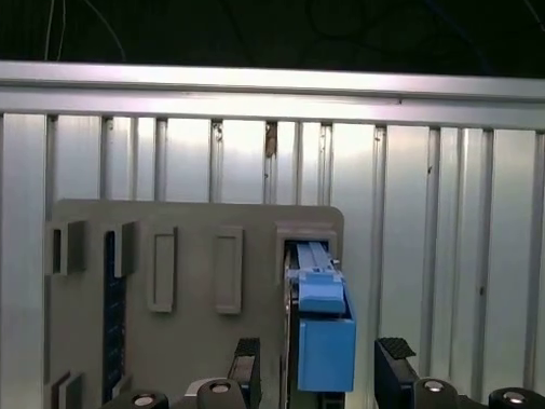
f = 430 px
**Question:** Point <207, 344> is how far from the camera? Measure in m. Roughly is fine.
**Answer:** About 0.31 meters

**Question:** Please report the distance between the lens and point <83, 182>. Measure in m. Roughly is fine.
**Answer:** About 0.32 meters

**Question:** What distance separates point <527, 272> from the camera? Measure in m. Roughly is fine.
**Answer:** About 0.31 meters

